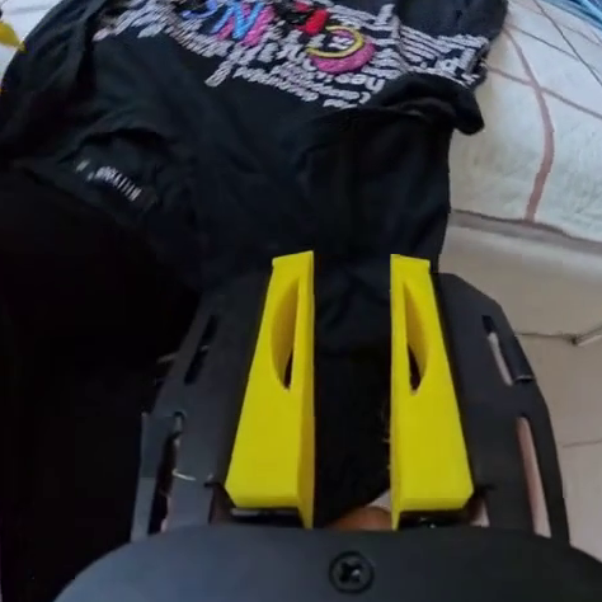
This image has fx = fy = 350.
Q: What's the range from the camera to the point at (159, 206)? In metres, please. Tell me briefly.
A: The point at (159, 206) appears at a camera distance of 0.243 metres.
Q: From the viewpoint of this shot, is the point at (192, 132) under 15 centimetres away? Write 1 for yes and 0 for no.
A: 0
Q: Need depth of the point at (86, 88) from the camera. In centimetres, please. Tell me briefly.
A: The point at (86, 88) appears at a camera distance of 27.3 centimetres.
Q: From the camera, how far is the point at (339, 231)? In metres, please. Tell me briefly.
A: Along the camera's viewing axis, the point at (339, 231) is 0.237 metres out.
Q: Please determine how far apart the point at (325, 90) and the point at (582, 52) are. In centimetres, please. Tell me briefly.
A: The point at (325, 90) and the point at (582, 52) are 63.1 centimetres apart.
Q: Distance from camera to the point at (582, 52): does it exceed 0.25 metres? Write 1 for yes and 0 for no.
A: 1
